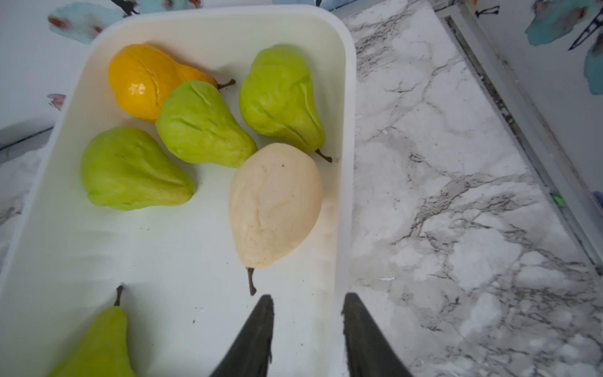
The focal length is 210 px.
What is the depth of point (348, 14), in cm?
25.6
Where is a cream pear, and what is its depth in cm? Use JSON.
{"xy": [275, 205], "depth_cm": 14.2}
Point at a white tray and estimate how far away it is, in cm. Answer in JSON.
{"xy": [346, 97], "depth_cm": 14.7}
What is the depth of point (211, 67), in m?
0.215
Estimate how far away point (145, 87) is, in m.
0.183
